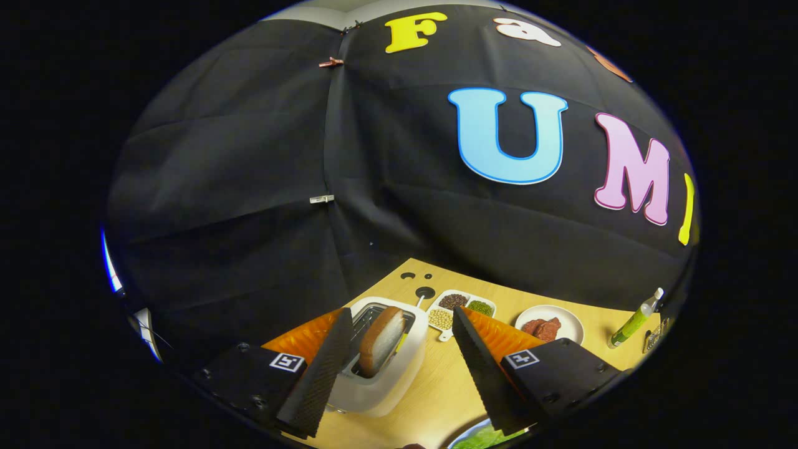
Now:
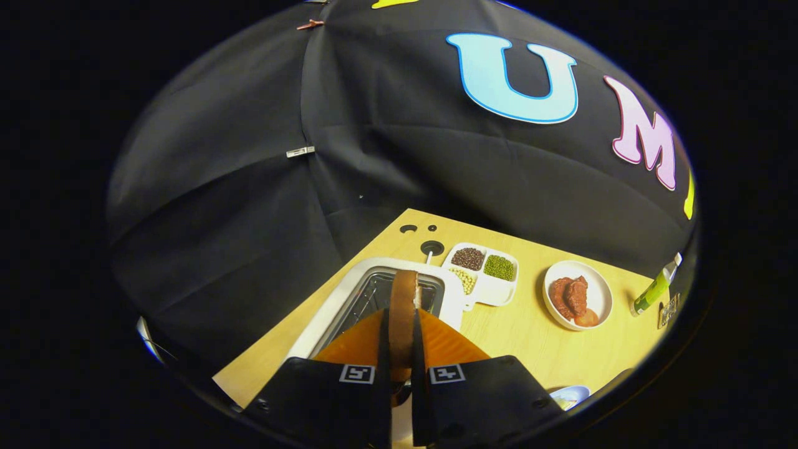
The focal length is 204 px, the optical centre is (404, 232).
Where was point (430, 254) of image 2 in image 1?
[422, 298]
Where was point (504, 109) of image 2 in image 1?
[493, 172]
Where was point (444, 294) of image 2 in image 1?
[412, 324]
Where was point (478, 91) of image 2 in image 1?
[471, 156]
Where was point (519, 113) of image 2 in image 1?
[505, 175]
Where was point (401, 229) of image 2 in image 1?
[402, 276]
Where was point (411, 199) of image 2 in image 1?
[413, 250]
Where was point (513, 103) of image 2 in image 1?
[501, 165]
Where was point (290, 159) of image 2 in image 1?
[313, 205]
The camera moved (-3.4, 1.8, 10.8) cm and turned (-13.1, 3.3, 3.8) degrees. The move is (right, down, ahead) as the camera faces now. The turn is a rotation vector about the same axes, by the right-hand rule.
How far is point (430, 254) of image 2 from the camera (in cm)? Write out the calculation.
Match in image 1: (422, 298)
Lens distortion: too large to triangulate
Estimated depth ≈ 44.3 cm
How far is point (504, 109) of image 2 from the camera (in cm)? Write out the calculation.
Match in image 1: (493, 172)
Lens distortion: too large to triangulate
Estimated depth ≈ 35.3 cm
